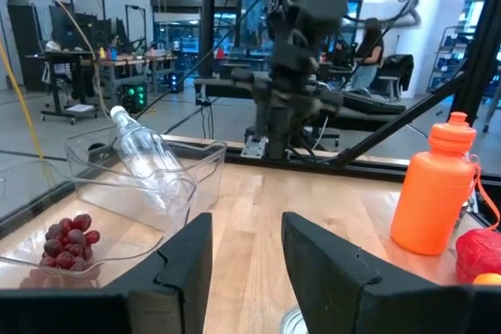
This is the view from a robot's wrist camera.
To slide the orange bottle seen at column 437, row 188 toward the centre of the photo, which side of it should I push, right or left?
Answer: right
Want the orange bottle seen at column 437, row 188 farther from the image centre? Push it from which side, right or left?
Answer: left
